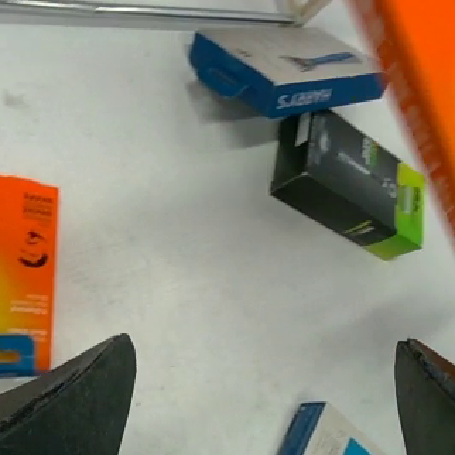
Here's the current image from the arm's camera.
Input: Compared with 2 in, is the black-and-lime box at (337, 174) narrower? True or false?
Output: False.
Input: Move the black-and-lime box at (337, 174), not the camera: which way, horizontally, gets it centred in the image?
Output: Left.
